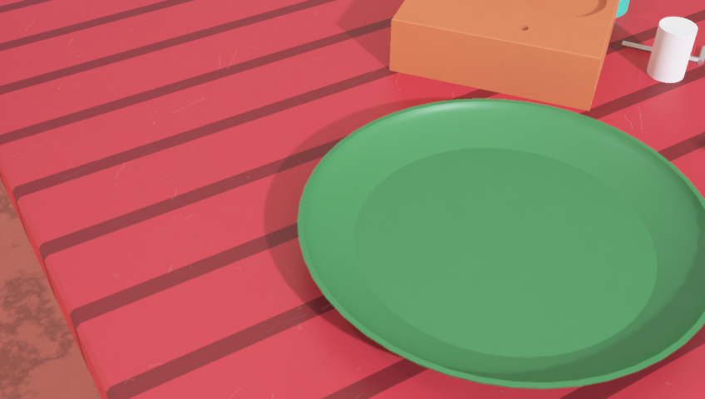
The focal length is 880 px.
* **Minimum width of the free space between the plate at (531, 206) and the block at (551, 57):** 2.6 centimetres
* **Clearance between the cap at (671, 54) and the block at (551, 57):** 2.3 centimetres
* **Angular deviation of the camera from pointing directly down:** 49 degrees
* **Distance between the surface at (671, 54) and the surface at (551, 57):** 6.8 centimetres
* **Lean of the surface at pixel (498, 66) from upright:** 0 degrees
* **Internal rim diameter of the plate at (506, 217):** 16.4 centimetres
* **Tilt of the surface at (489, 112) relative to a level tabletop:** 37 degrees
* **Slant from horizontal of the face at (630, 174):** 25 degrees
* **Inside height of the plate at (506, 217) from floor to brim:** 1.2 centimetres
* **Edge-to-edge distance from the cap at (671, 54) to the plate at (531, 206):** 7.4 centimetres
